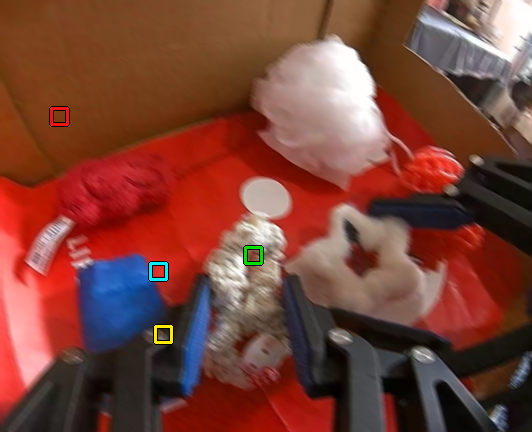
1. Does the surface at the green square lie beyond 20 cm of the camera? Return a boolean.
false
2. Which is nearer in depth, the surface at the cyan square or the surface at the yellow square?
The surface at the yellow square is the nearer one.
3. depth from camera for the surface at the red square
It's roughly 12.1 cm from the lens.
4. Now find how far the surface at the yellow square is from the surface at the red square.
approx 13.7 cm
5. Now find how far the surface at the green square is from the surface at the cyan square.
About 5.1 cm, straight-line.
